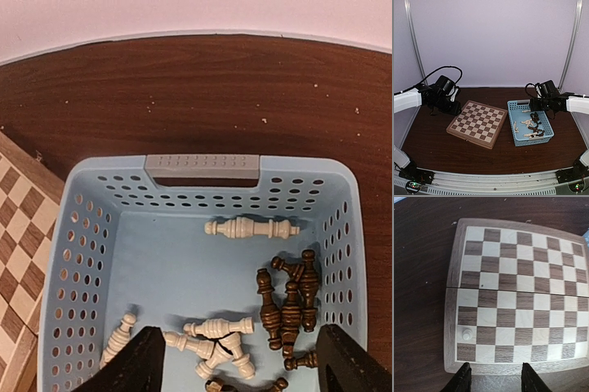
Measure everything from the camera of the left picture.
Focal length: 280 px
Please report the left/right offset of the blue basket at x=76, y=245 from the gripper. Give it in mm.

Approximately 125 mm left.

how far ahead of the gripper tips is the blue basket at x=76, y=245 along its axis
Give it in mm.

94 mm from the fingertips.

